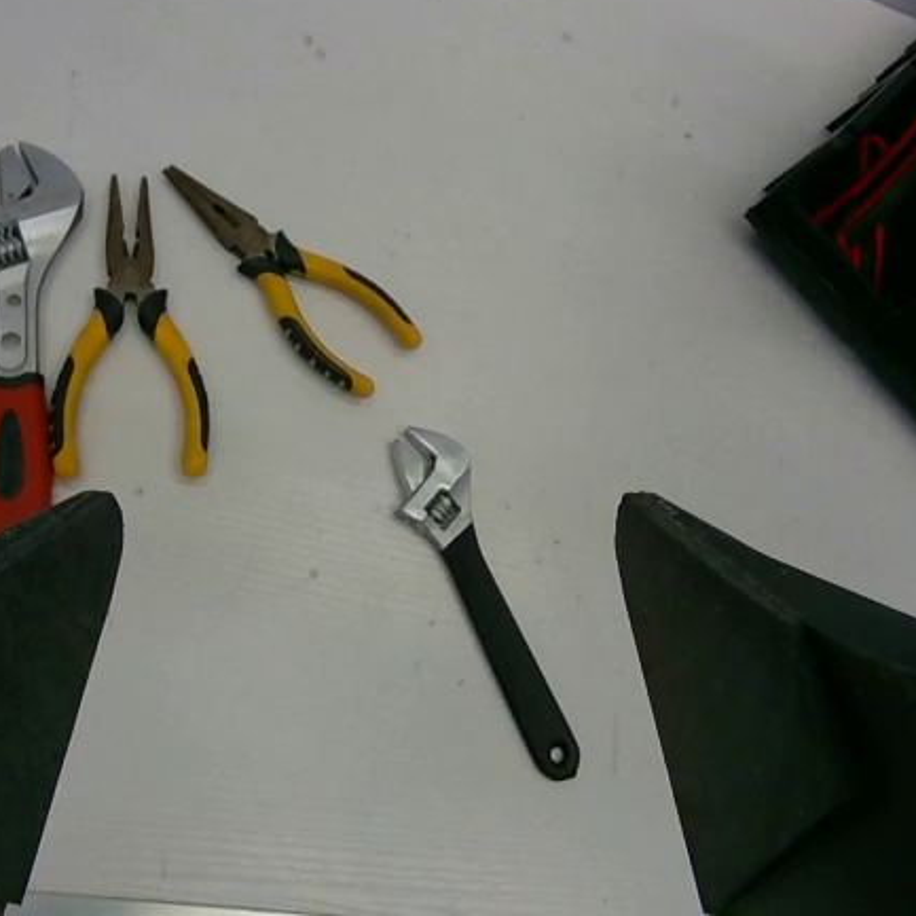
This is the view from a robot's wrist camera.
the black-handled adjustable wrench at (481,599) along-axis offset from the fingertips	111 mm.
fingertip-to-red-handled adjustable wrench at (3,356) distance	296 mm.
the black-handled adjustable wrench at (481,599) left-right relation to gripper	Right.
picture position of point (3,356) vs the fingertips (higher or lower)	Higher.
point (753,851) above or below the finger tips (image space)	Below.
